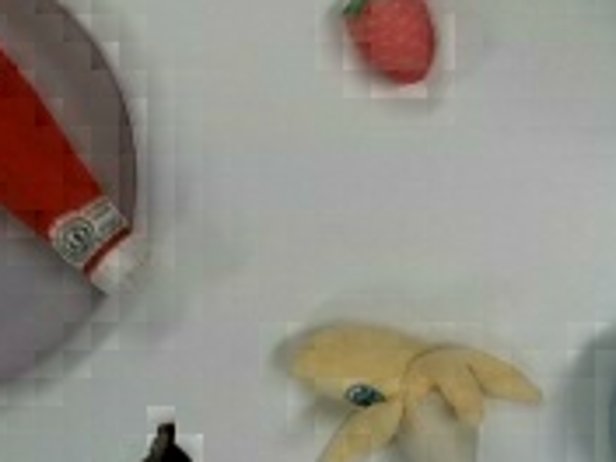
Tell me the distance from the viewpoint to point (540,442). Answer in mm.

From the viewpoint of this photo, point (540,442) is 607 millimetres away.

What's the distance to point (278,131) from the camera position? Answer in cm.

The range from the camera to point (278,131) is 59.6 centimetres.

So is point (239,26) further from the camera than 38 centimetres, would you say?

Yes.

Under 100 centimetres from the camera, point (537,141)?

Yes.

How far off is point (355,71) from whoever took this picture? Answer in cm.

Seen from the camera, point (355,71) lies at a depth of 60.1 centimetres.

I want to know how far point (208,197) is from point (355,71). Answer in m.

Between point (208,197) and point (355,71), the distance is 0.107 metres.

